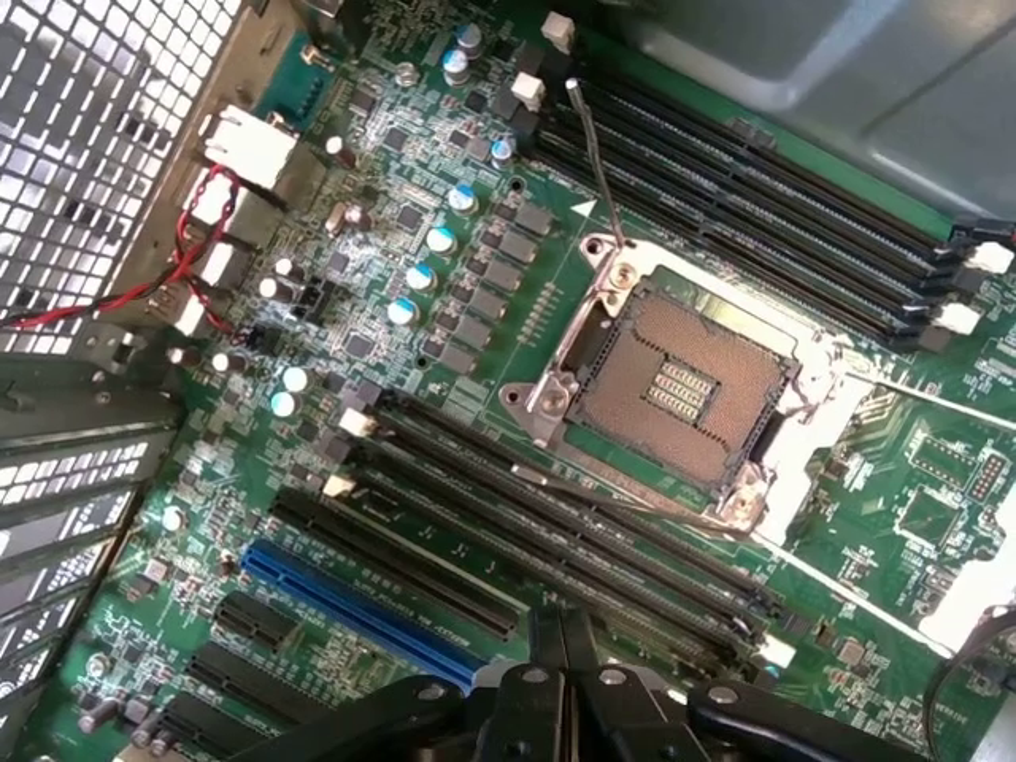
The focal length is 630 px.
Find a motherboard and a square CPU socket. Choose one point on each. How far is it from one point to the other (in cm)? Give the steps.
Motherboard: pixel (473, 408), depth ≈ 21.1 cm
Square CPU socket: pixel (678, 389), depth ≈ 20.7 cm
Difference across the image ≈ 6.8 cm
Depth difference = 21.1 − 20.7 = 0.4 cm
Distance = √(difference across the image² + depth difference²) = √(6.8² + 0.4²) = 6.8 cm
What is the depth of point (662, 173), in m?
0.20
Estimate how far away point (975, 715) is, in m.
0.21
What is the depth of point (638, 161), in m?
0.20
